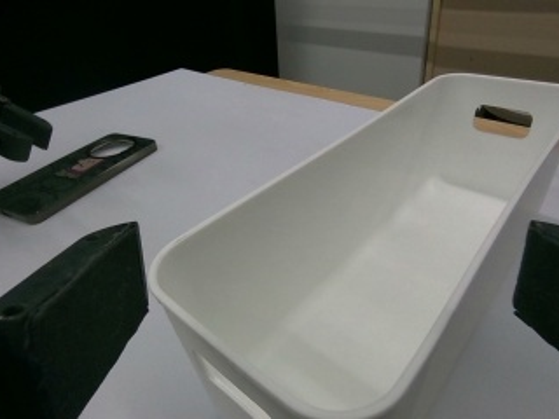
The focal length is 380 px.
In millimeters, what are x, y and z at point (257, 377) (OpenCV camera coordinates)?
(-6, 44, 98)

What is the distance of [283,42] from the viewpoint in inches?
70.20

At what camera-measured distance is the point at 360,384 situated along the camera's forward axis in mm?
189

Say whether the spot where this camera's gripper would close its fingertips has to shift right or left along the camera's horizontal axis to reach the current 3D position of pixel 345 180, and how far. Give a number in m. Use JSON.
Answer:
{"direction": "right", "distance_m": 0.026}

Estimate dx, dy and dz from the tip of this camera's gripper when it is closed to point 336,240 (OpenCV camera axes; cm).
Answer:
(2.3, 1.1, 12.8)

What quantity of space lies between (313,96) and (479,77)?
1.130ft

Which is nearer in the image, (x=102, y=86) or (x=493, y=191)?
(x=493, y=191)

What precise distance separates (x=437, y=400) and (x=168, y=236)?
220 millimetres

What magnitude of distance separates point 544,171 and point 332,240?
12.1 centimetres

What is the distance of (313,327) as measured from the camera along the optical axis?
0.22 metres

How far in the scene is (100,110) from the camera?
23.25 inches

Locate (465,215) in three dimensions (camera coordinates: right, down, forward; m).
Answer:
(0.147, 0.005, 0.293)

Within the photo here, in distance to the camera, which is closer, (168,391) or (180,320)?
(180,320)

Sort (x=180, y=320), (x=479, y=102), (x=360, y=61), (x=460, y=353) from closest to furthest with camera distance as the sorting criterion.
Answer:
(x=180, y=320), (x=460, y=353), (x=479, y=102), (x=360, y=61)

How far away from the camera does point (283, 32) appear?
5.763 feet

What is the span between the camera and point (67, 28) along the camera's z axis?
1.14 m

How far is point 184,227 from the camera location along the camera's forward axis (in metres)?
0.32

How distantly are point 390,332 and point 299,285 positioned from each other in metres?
0.06

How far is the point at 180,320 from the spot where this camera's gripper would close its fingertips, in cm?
5.3

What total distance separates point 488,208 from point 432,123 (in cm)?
8.2

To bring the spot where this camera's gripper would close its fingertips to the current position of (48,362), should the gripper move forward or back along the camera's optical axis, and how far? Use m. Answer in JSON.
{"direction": "back", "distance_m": 0.050}

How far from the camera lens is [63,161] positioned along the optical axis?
422mm

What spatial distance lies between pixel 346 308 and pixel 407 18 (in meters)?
1.46

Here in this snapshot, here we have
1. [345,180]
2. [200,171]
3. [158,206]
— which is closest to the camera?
[345,180]

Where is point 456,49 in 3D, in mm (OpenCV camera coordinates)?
(639, -575, 1335)

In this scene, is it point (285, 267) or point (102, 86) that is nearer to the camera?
point (285, 267)

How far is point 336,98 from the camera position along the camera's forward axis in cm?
58.6
